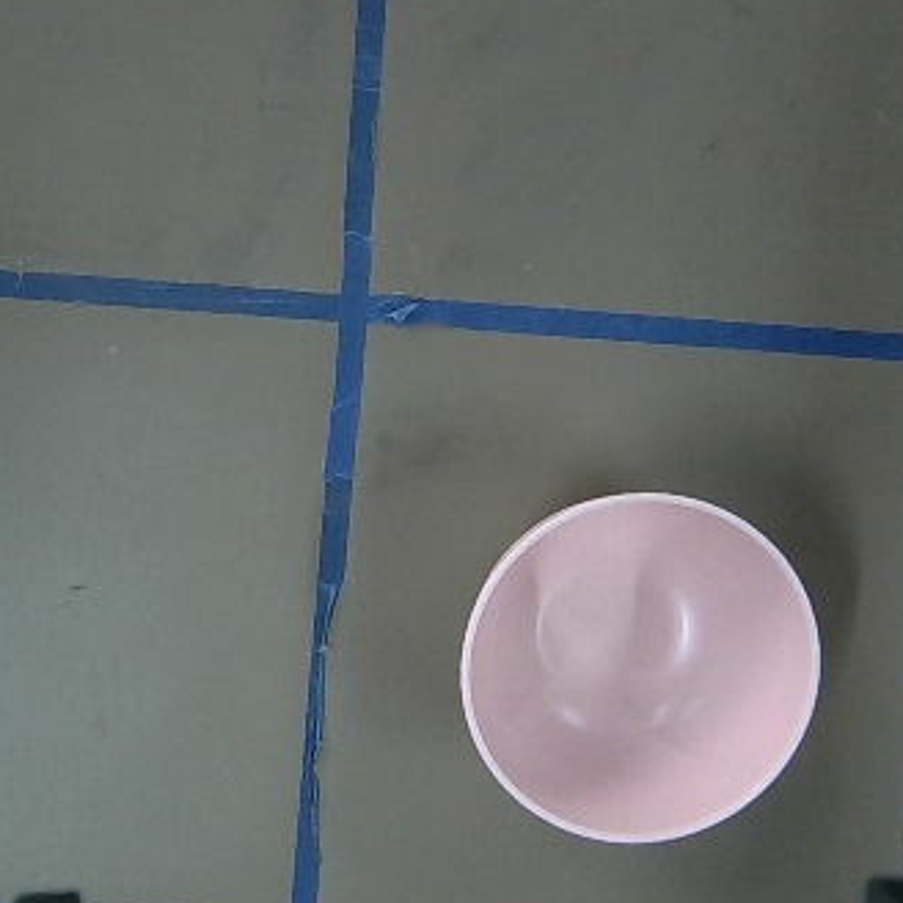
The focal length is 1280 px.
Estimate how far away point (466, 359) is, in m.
0.461
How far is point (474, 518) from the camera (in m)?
0.469
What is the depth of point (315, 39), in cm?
44.3
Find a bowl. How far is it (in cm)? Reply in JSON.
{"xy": [645, 631], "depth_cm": 47.4}
